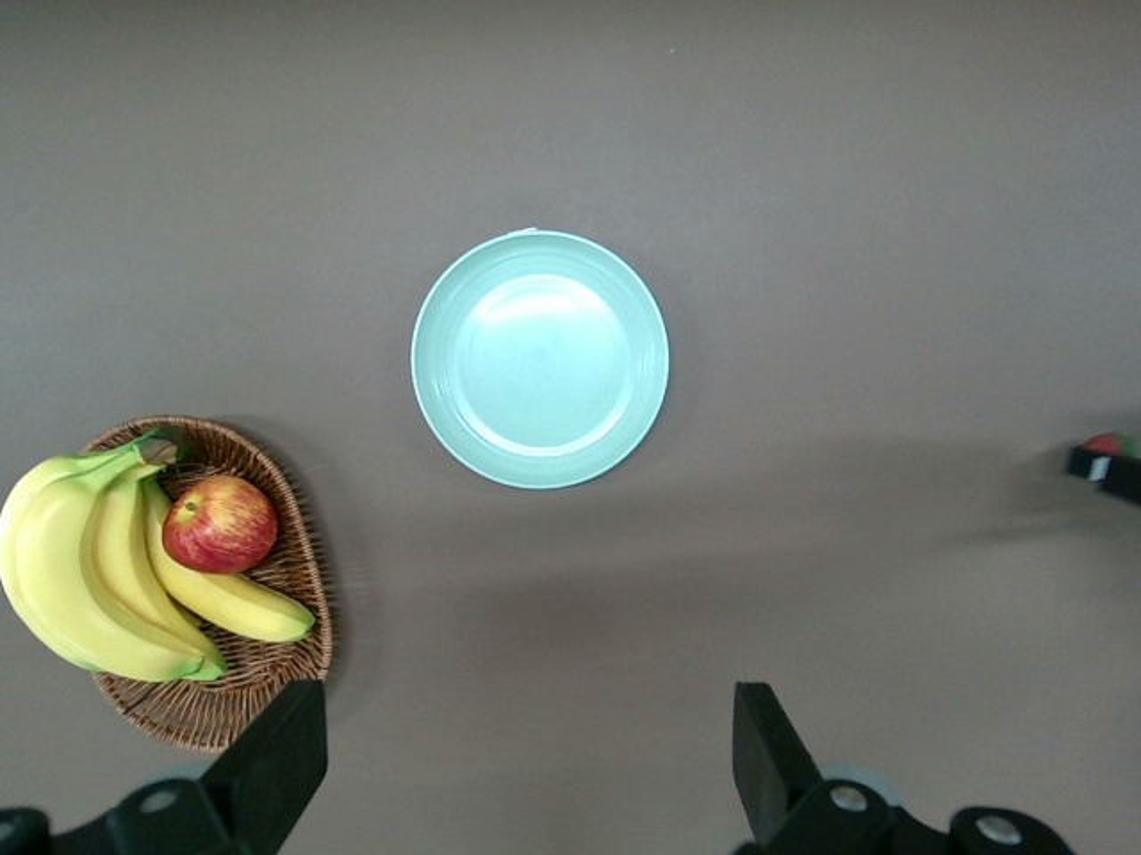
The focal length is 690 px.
object width the pale mint plate at pixel (541, 358)	19.9cm
true distance the wicker basket at pixel (268, 677) to the pale mint plate at pixel (541, 358)	35.4cm
